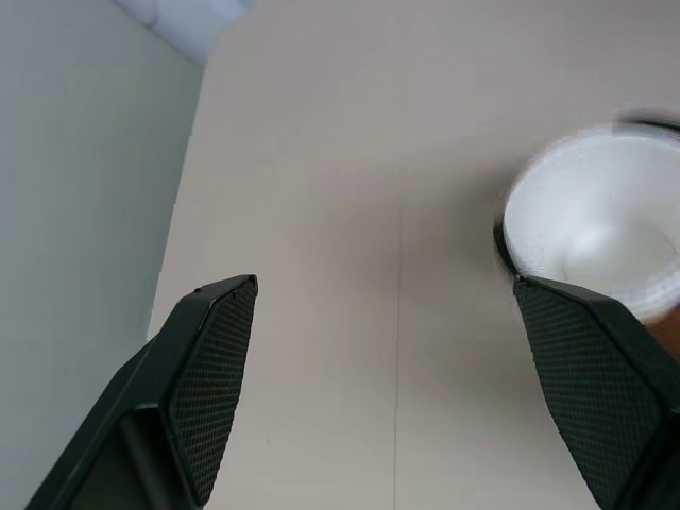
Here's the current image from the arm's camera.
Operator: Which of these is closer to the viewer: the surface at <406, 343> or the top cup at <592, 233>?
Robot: Looks like the top cup at <592, 233>.
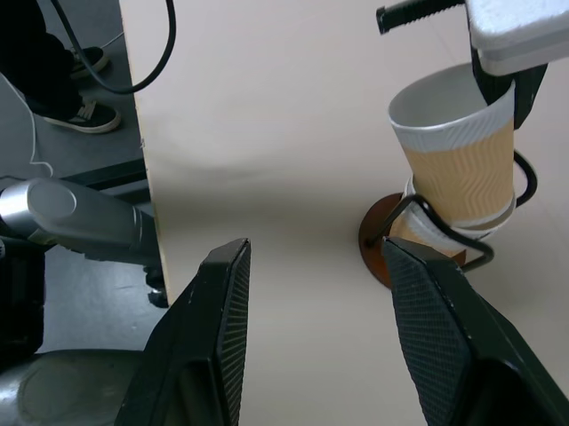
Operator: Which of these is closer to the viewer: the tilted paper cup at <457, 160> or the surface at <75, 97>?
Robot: Looks like the tilted paper cup at <457, 160>.
